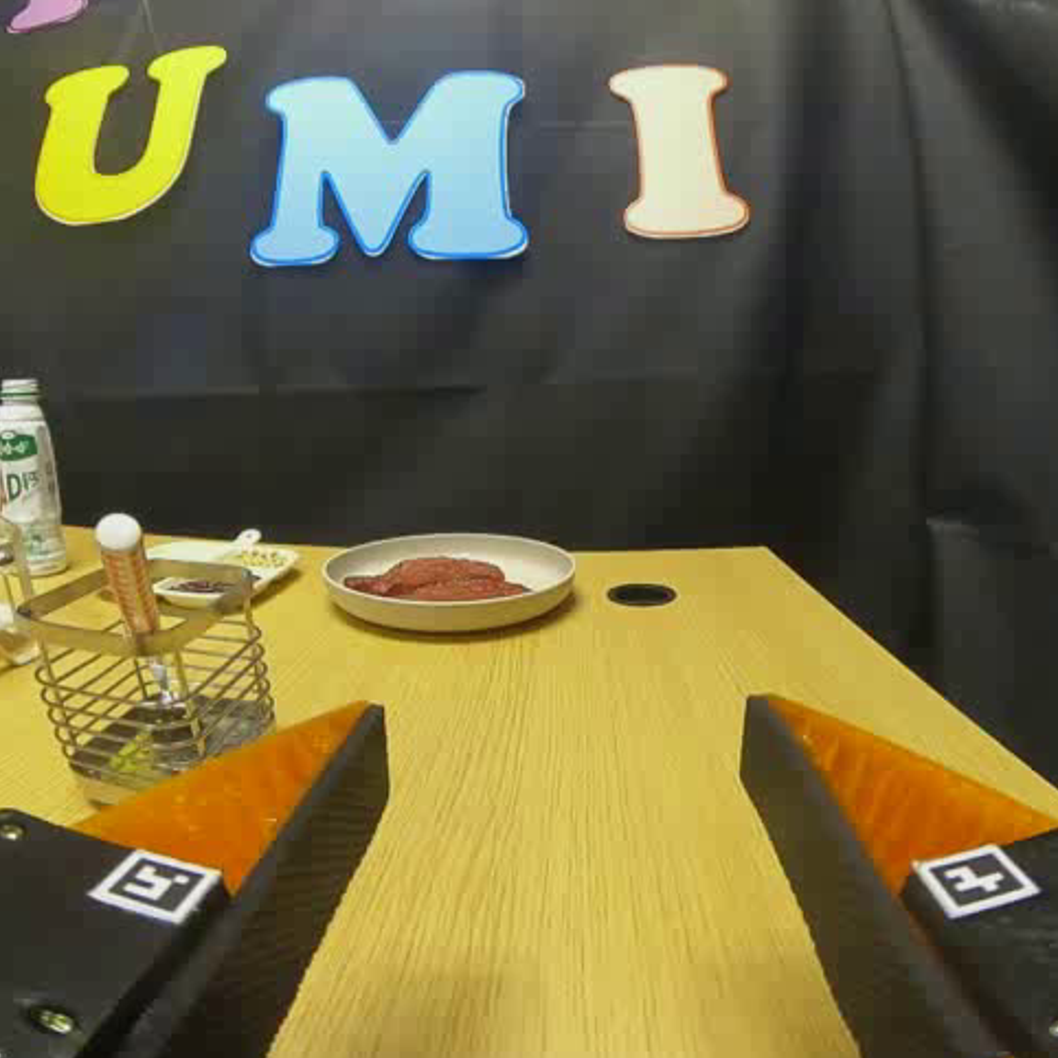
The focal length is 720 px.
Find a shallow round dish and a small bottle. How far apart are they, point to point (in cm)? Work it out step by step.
Shallow round dish: pixel (532, 558), depth ≈ 59.8 cm
Small bottle: pixel (25, 470), depth ≈ 49.1 cm
Difference across the image ≈ 45.1 cm
Depth difference = 59.8 - 49.1 = 10.7 cm
Distance = √(difference across the image² + depth difference²) = √(45.1² + 10.7²) = 46.4 cm
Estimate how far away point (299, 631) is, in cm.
45.2
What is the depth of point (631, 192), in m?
0.851
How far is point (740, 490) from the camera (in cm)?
86.1
